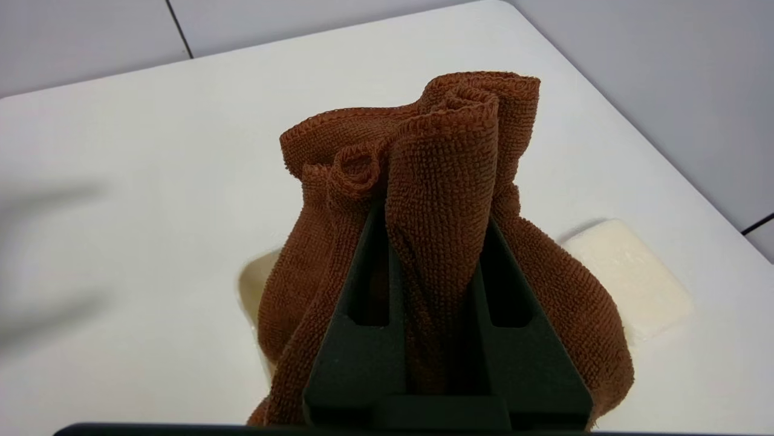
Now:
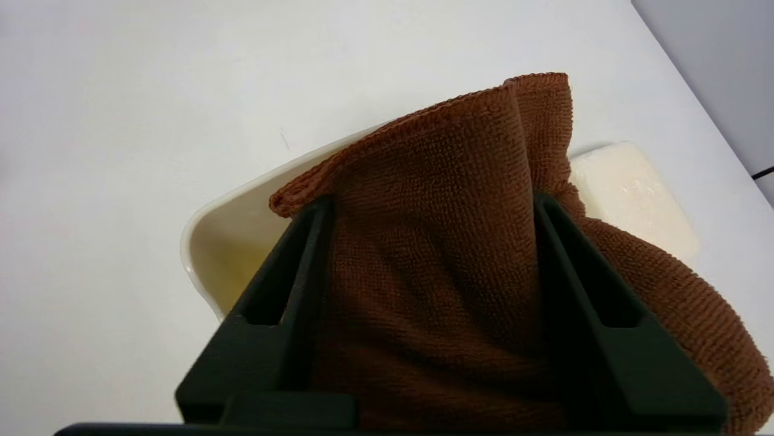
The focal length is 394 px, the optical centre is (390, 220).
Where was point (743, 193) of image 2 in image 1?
[735, 250]
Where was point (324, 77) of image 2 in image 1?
hidden
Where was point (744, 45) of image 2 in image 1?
[703, 126]
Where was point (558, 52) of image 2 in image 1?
[546, 149]
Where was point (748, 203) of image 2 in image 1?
[742, 259]
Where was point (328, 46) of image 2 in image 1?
hidden
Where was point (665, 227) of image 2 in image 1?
[659, 291]
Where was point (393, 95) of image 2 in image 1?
hidden
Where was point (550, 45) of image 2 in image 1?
[538, 144]
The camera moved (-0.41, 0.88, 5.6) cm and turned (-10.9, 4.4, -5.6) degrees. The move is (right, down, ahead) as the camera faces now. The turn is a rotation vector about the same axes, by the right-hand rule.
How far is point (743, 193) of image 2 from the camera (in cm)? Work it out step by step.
Same point in image 1: (735, 250)
Lens distortion: small
With the camera's turn undone = (735, 250) rotated by (10.9, -4.4, 5.6) degrees = (683, 205)
Shift in x = 683 - 743 = -60 px
Pixels from centre = 683 - 390 = 293 px
Depth = (focal length · move right - pixels from centre · move ahead) / shift = (394 · (-0.41) - 293 · 5.6) / (-60) = (-161.54 - 1640.8) / (-60) = -1802.34 / (-60) = 30.0 cm
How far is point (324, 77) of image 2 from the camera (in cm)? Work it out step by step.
Same point in image 1: hidden, so can't triangulate
Depth ≈ 27.0 cm
